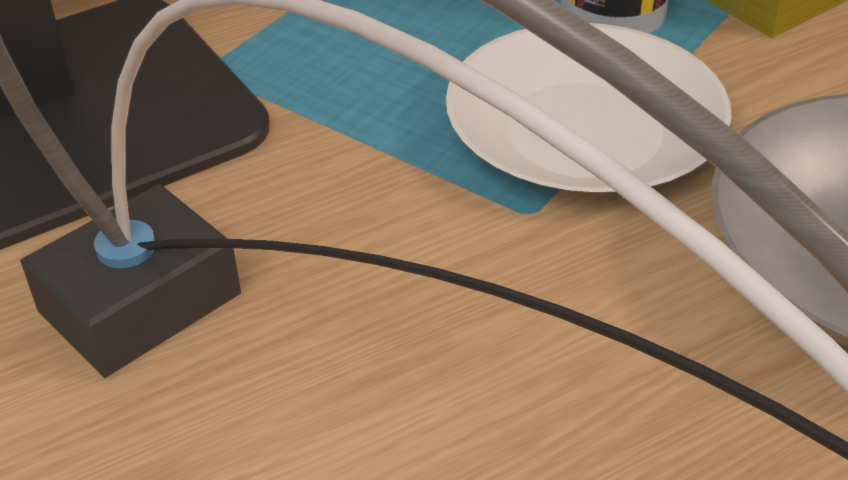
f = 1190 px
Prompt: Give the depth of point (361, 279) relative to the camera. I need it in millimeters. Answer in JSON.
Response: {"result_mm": 561}

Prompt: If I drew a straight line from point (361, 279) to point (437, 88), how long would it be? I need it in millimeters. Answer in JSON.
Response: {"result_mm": 156}

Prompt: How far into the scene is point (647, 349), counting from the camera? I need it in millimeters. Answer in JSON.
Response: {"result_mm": 345}

